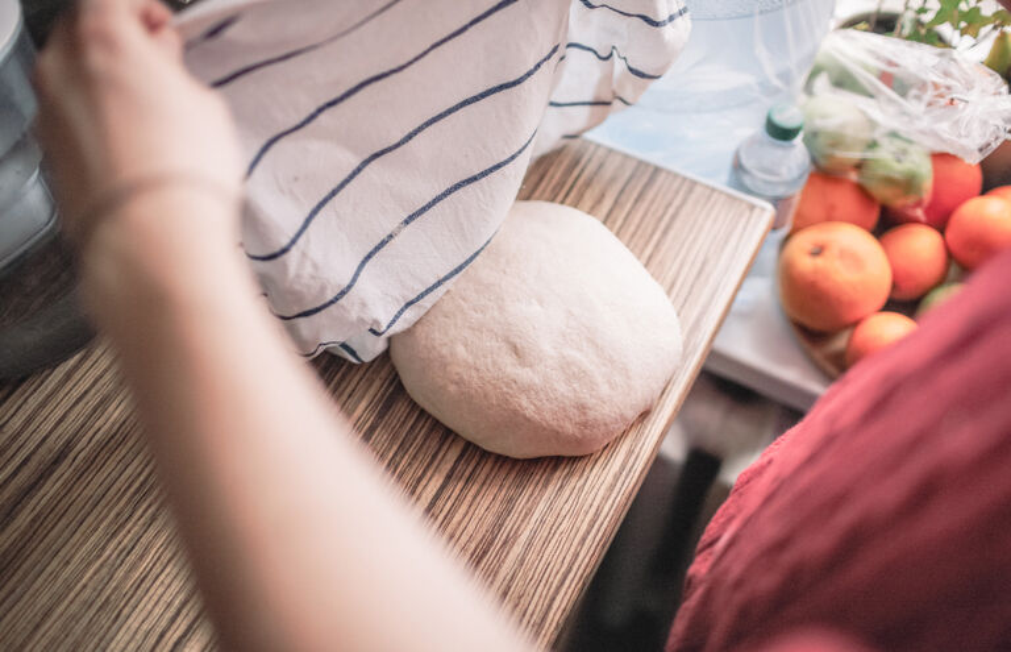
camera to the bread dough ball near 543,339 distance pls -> 62 cm, roughly.
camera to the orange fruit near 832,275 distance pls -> 78 cm, roughly.
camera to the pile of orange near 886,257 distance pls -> 81 cm, roughly.
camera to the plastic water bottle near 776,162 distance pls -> 82 cm, roughly.
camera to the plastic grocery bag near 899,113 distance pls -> 80 cm, roughly.
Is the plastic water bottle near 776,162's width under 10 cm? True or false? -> True
